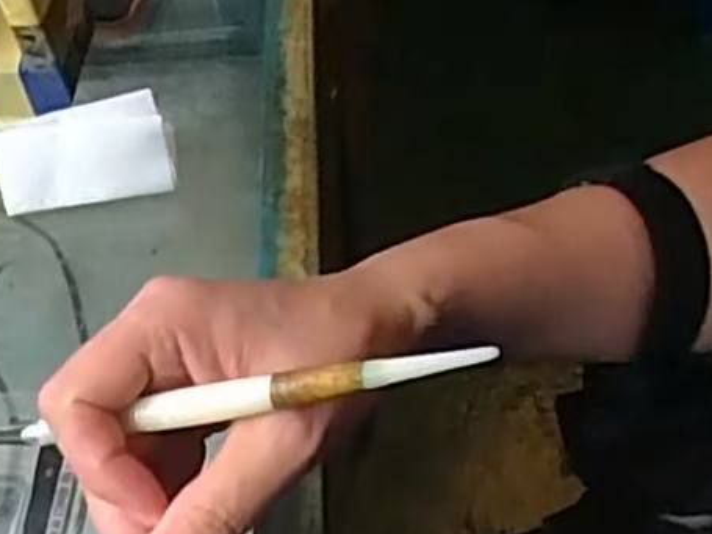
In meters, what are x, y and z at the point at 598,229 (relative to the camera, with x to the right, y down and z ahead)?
(0.085, -0.014, 0.349)

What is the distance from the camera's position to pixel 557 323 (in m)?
0.35

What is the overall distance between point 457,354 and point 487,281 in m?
0.07

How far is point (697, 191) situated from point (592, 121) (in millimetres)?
1361

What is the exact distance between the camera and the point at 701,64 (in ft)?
5.37

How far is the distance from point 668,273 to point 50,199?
237mm

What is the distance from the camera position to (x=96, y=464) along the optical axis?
0.27m

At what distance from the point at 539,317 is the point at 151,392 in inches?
5.39

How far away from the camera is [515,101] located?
1.65m

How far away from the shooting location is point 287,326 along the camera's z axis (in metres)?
0.29

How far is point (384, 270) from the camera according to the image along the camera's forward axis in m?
0.33

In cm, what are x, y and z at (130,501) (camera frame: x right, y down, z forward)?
(-6.0, 6.2, 27.1)

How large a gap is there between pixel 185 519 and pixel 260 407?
0.03m

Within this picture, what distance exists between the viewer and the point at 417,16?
1705mm

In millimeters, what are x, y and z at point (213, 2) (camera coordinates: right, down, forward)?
(-100, -186, 678)

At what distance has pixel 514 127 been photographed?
5.476 feet

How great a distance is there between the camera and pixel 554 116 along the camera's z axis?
1.66 m

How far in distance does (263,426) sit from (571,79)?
1466mm
